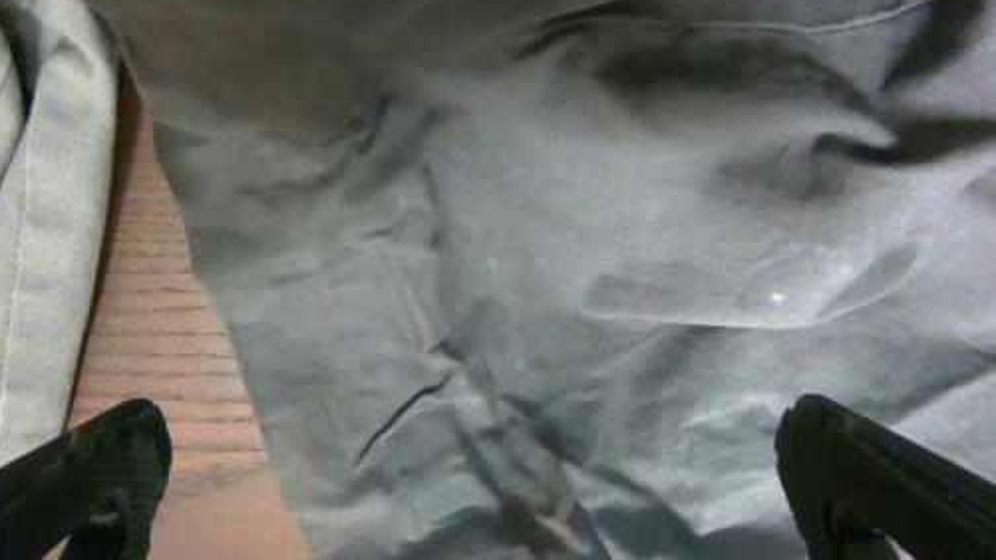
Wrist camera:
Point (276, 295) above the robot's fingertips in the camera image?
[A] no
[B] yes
[B]
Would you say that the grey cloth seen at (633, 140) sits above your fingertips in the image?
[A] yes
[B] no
[A]
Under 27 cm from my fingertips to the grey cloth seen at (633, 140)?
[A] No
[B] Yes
[B]
